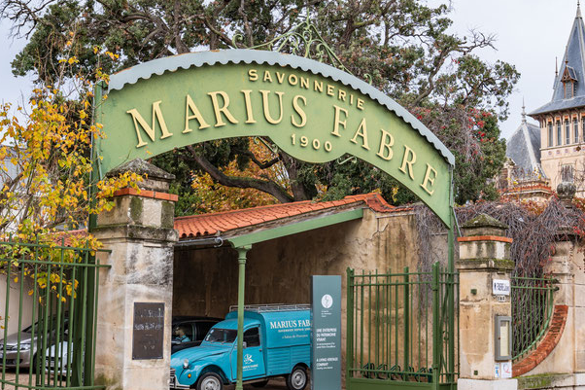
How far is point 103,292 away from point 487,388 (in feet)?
20.1

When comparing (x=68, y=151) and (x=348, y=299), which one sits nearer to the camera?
(x=68, y=151)

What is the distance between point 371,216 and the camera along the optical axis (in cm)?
1707

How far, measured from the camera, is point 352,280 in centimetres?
1233

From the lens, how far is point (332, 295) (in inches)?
589

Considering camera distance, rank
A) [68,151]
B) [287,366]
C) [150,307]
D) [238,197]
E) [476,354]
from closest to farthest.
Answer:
[150,307], [68,151], [476,354], [287,366], [238,197]

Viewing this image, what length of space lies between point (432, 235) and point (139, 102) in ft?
30.3

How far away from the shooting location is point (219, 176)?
21308mm

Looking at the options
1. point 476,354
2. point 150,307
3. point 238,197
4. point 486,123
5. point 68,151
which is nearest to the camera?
point 150,307

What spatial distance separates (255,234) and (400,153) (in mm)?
4855

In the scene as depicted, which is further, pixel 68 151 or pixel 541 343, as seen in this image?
pixel 541 343

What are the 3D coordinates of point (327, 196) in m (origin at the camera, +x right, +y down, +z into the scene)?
(0.97, 0.06, 20.40)

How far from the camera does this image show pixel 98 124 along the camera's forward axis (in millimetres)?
7414

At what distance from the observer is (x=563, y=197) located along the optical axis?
530 inches

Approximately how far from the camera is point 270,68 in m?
9.09

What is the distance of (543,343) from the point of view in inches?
485

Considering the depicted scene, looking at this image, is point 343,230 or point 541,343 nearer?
point 541,343

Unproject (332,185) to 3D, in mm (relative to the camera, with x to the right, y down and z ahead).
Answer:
(1137, -271, 21118)

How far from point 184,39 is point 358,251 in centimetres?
881

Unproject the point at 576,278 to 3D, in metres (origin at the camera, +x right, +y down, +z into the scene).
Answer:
(4.97, 1.46, 12.91)

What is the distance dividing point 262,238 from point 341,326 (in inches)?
126

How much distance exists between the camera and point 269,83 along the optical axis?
907 centimetres

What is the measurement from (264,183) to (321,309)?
28.5 ft
